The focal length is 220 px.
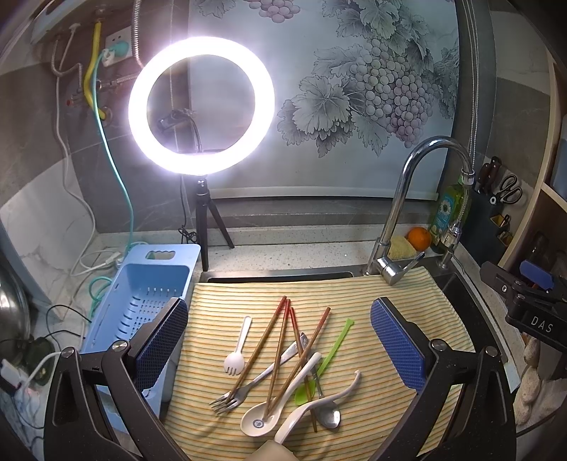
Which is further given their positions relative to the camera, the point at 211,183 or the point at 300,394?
the point at 211,183

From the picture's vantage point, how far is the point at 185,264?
39.3 cm

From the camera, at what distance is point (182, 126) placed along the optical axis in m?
0.40

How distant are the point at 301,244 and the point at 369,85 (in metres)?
0.46

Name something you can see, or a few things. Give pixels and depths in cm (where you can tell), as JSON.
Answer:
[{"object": "ring light", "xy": [200, 106]}, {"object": "small white plastic fork", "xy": [238, 349], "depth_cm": 30.8}, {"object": "striped cloth", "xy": [354, 294], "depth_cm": 39.9}, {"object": "blue perforated drain basket", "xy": [142, 301], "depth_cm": 39.5}, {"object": "metal spoon", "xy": [328, 413], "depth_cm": 22.1}, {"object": "green plastic spoon", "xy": [328, 356], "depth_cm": 29.9}]

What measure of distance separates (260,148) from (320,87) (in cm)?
20.9

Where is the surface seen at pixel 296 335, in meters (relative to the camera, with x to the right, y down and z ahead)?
(0.027, 0.162, 0.331)

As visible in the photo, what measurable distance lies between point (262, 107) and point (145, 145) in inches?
8.61

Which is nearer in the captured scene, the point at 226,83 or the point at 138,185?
the point at 226,83

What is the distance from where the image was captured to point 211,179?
0.53m

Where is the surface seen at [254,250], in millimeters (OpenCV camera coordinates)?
(-66, 36, 562)

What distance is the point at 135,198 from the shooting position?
478mm

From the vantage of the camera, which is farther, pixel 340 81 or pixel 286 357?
pixel 340 81

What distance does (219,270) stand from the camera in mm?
504

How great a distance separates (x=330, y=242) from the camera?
23.20 inches

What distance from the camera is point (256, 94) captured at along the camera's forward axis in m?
0.31

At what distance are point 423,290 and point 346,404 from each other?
29.6 cm

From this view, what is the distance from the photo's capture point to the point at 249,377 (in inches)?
10.76
